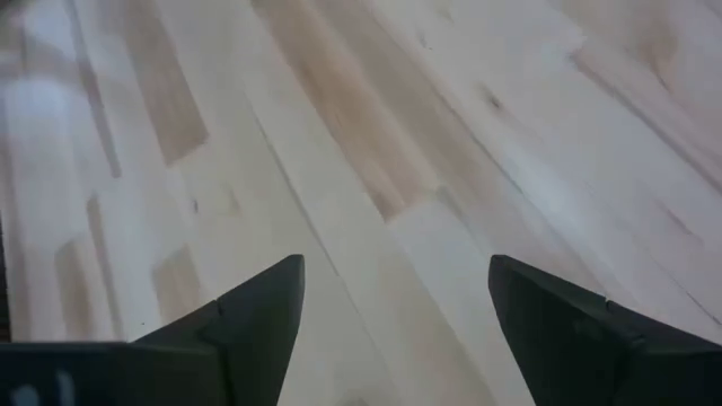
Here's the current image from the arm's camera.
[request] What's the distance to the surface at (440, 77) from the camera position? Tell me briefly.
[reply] Roughly 0.255 metres from the viewpoint.
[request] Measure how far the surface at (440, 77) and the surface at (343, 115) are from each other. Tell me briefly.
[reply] About 0.074 metres apart.
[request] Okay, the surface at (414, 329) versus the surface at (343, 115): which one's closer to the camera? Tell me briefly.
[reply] Pretty sure it's the surface at (414, 329).
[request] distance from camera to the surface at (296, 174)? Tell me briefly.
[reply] That's 0.267 metres.
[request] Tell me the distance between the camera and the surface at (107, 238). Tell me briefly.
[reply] Around 0.304 metres.
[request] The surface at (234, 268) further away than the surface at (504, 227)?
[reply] Yes.
